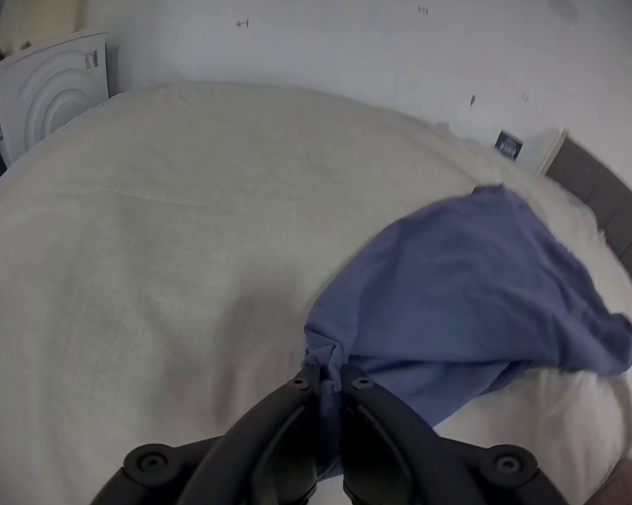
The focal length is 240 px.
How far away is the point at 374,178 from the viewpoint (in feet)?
0.994

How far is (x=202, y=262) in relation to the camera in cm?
17.1

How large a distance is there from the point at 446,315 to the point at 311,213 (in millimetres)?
151

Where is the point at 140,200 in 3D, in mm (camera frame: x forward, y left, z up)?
(204, 181, 55)

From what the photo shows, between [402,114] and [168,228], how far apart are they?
83.9 cm

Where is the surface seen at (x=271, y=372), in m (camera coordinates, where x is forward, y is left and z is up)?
(0.128, 0.027, -0.070)

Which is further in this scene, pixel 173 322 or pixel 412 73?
pixel 412 73

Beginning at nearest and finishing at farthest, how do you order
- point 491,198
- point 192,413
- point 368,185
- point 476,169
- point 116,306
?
point 192,413, point 116,306, point 368,185, point 491,198, point 476,169

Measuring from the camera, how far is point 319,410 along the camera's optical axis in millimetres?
82

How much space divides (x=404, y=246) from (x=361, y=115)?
492 mm

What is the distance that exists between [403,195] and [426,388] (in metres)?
0.232

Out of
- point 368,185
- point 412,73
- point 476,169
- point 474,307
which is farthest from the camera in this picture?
point 412,73

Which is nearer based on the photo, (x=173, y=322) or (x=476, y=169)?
(x=173, y=322)

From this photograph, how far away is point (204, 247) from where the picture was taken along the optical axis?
18.0 centimetres

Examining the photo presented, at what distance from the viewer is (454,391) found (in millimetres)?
127

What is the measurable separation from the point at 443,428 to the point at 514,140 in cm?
135.7

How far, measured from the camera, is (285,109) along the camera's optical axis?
0.474 meters

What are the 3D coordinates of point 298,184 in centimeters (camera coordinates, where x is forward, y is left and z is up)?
(25.8, 2.0, 7.5)

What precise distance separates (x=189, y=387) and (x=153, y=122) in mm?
471

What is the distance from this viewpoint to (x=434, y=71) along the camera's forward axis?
0.712 m

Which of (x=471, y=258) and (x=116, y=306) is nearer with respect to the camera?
(x=116, y=306)

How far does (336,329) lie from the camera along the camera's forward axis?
0.138 meters

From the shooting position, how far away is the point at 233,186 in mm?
239
